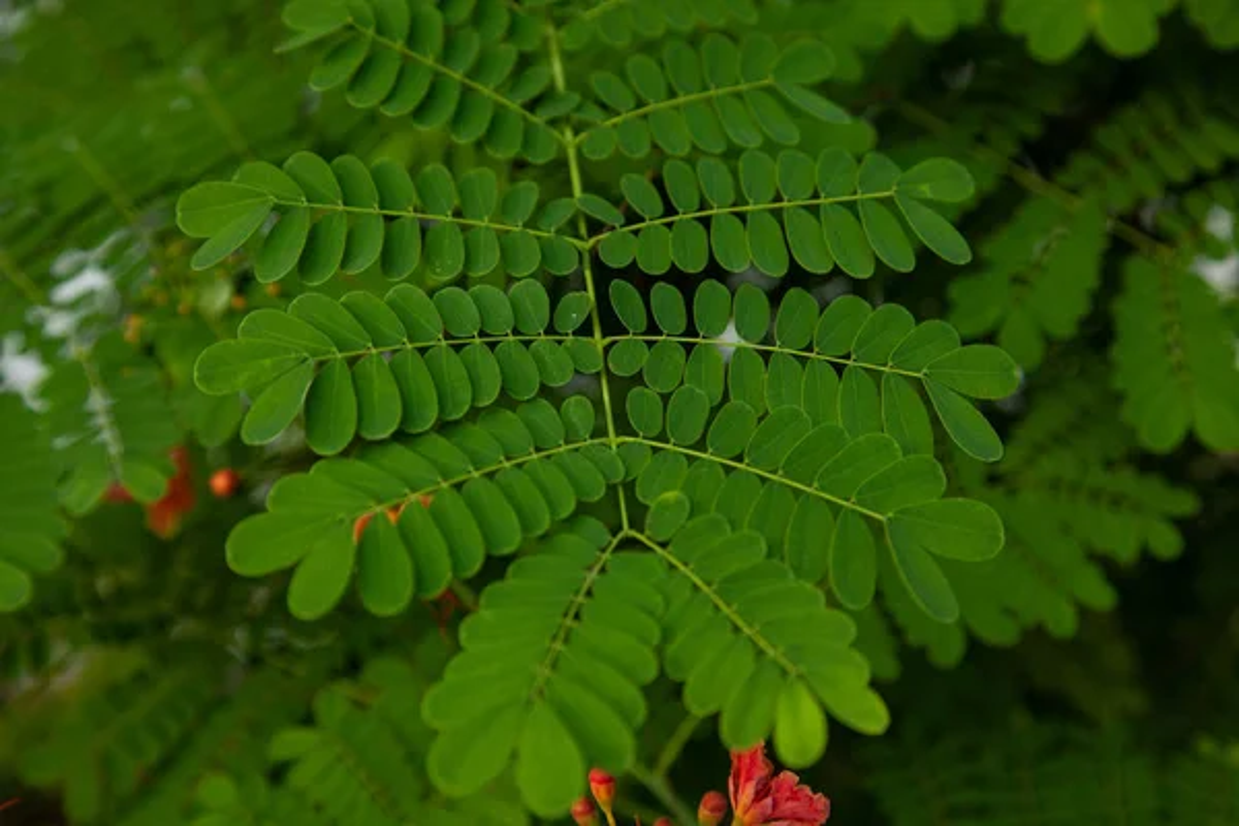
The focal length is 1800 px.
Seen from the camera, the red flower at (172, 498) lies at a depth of 46.0 cm.
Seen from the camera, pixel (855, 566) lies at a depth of 29.2 cm.
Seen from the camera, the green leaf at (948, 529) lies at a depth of 28.5 cm.
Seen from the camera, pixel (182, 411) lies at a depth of 37.2 cm.
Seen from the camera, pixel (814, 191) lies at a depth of 33.5 cm.
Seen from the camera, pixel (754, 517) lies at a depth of 29.7 cm.
